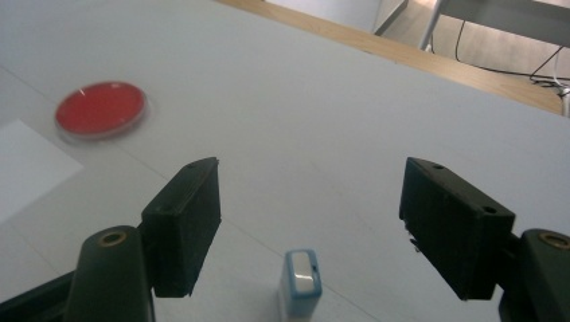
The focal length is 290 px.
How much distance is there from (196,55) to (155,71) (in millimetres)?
57

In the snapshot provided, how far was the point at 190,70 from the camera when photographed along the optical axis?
346mm

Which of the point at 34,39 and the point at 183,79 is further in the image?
the point at 34,39

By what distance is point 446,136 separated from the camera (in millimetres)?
289

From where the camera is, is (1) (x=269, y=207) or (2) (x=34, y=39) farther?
(2) (x=34, y=39)

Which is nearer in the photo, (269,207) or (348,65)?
(269,207)

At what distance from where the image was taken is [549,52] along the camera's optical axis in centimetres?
183.0

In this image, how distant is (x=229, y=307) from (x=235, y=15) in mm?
419

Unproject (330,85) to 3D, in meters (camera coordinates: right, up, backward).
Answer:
(0.052, 0.087, -0.336)

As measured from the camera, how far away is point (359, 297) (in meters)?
0.18

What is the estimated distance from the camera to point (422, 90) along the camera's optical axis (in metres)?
0.34

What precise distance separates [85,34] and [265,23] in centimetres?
24.7

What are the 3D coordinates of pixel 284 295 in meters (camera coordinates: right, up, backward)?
(0.000, -0.069, -0.149)

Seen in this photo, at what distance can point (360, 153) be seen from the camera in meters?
0.27

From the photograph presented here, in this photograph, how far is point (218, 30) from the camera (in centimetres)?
41.7

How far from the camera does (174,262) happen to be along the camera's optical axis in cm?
6.9

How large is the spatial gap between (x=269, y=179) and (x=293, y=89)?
0.425ft
